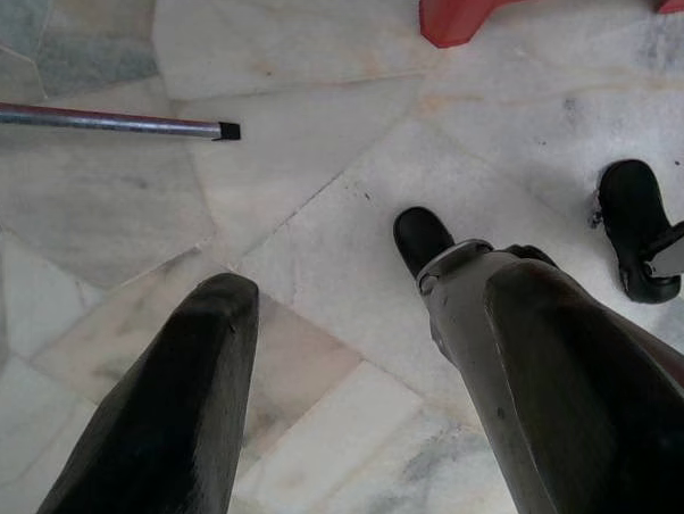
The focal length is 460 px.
Operator: What depth does the camera see point column 136, row 135 at? Answer in a sentence.
Robot: Relative to the camera, point column 136, row 135 sits at a depth of 62.4 cm.
Operator: What depth does the camera see point column 301, row 184 at? Answer in a sentence.
Robot: Relative to the camera, point column 301, row 184 sits at a depth of 62.3 cm.
Operator: What depth does the camera see point column 224, row 76 at? Answer in a sentence.
Robot: Relative to the camera, point column 224, row 76 sits at a depth of 60.9 cm.
Operator: What depth does the camera see point column 168, row 167 at? Answer in a sentence.
Robot: Relative to the camera, point column 168, row 167 sits at a depth of 62.9 cm.
